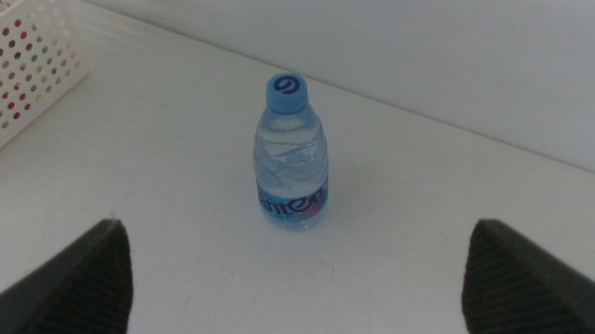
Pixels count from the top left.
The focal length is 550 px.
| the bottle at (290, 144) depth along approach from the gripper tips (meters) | 0.29 |
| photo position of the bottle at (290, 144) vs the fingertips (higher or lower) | higher |
